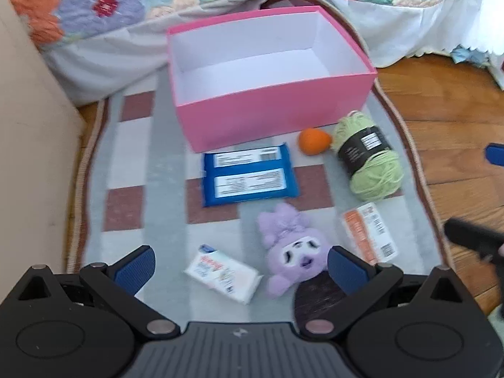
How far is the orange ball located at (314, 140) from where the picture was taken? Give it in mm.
367
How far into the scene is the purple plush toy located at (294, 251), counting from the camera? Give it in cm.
29.4
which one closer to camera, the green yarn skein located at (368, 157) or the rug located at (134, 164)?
green yarn skein
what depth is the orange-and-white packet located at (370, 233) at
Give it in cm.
30.3
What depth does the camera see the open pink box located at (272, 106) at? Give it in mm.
345
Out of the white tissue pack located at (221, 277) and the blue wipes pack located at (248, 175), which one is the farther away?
blue wipes pack
